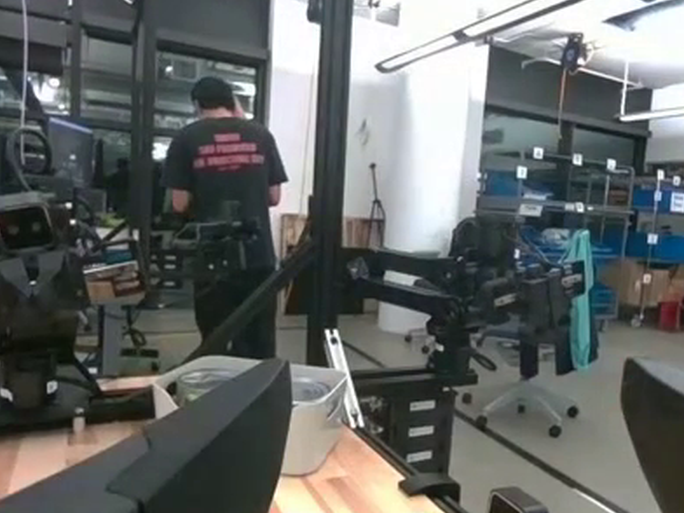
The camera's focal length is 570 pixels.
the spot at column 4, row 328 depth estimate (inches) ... 26.3
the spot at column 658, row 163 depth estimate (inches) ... 211.5
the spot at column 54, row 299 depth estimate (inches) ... 21.3
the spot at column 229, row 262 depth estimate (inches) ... 83.4
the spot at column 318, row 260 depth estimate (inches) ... 31.7
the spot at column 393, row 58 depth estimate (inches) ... 176.2
